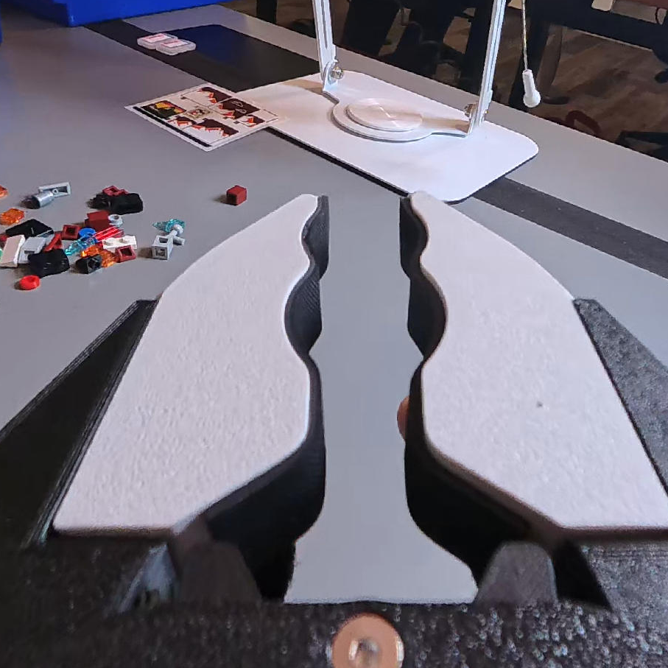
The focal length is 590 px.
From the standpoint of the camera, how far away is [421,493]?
0.08 metres

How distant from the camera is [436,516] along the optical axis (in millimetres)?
78

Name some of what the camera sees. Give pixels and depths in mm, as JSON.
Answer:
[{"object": "grey table", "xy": [118, 143], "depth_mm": 401}]

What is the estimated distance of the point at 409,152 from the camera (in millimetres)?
427

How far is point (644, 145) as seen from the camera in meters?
2.36

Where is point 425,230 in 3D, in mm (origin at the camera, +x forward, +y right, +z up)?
(110, 18, 21)

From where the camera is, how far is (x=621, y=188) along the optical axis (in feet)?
1.40

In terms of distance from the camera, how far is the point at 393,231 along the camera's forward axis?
35.1cm

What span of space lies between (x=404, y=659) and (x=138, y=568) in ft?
0.09

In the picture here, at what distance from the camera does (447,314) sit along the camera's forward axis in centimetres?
9.2

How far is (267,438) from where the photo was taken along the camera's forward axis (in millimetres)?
76

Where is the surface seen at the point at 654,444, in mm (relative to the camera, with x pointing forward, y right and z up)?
(72, 39, -12)
